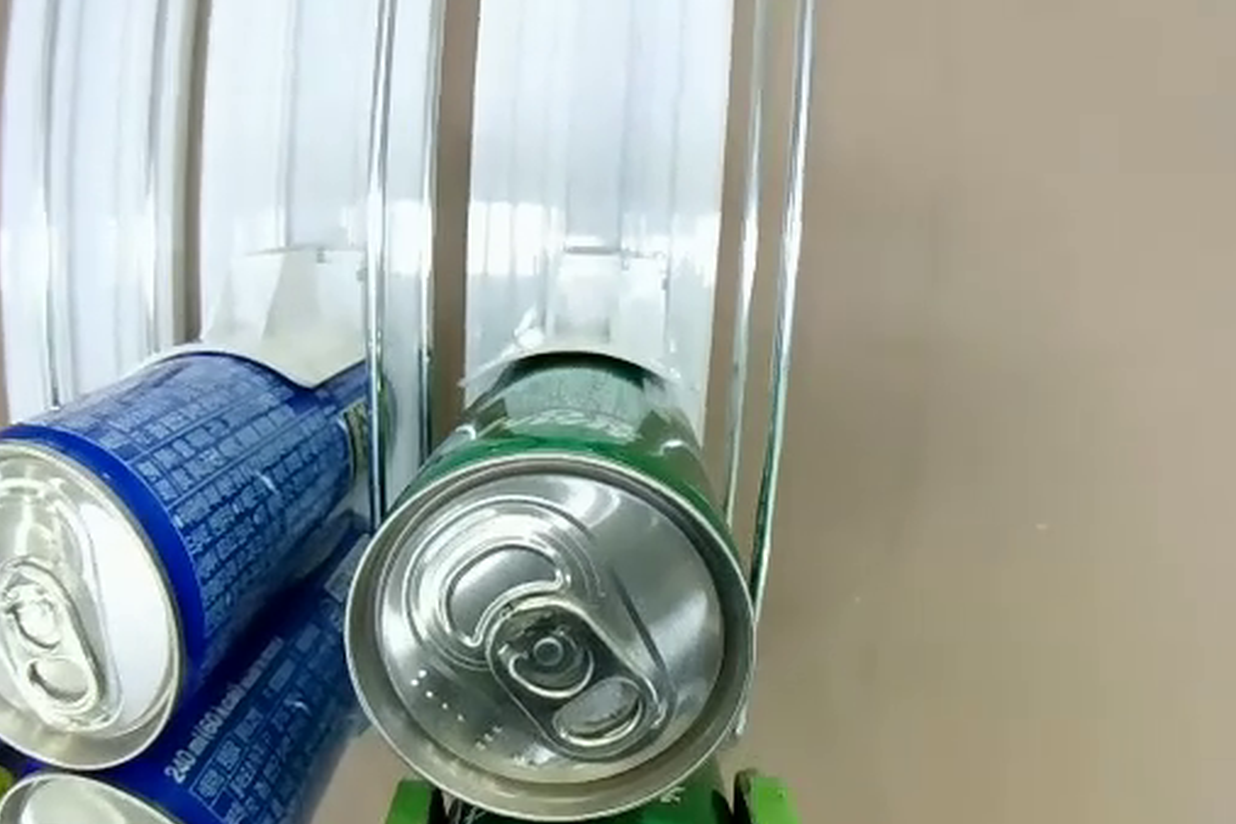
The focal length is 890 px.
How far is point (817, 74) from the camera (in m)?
0.21
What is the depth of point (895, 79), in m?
0.21
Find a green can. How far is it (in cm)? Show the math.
Position in the image: (549, 610)
Edges: (351, 666), (725, 531)
Apparent size = sqrt((725 - 351)**2 + (666 - 531)**2) = 398 px
True size ~ 5.0 cm
Distance = focal length * true size / apparent size = 890 * 5.0 / 398 = 11.2 cm
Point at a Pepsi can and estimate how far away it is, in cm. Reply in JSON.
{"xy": [101, 549], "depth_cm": 10.7}
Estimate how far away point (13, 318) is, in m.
0.22
